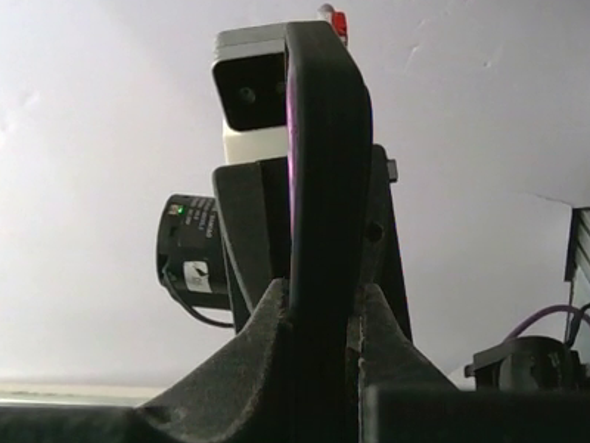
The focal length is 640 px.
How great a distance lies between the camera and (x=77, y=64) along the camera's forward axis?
768 mm

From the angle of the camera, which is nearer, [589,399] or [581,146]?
[589,399]

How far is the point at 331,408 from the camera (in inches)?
4.43

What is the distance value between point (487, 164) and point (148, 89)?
40.4 cm

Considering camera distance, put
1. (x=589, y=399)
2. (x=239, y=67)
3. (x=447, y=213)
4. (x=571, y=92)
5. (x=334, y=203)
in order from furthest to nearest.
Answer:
(x=447, y=213), (x=571, y=92), (x=239, y=67), (x=334, y=203), (x=589, y=399)

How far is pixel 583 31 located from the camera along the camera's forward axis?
2.144 feet

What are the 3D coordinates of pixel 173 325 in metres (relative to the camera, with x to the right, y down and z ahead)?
(-0.161, 0.140, 0.886)

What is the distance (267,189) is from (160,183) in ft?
1.829

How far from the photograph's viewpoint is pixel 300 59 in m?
0.108

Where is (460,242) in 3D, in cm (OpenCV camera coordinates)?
(20.5, 2.6, 76.9)

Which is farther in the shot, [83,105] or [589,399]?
[83,105]

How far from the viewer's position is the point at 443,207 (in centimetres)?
75.7

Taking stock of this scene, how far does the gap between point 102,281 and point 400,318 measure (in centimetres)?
67.2

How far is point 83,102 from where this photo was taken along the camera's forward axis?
78.5 centimetres

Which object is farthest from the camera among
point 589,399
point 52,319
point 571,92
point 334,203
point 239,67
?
point 52,319

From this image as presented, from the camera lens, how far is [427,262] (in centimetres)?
78.7

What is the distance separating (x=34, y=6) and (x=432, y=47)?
0.450 meters

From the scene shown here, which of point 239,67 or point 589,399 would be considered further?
point 239,67

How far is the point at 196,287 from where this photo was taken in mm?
370

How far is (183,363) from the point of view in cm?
90.8

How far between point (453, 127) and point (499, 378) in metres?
0.331

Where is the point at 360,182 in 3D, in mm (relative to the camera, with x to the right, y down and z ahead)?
(11, -7, 107)

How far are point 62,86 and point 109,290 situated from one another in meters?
0.270
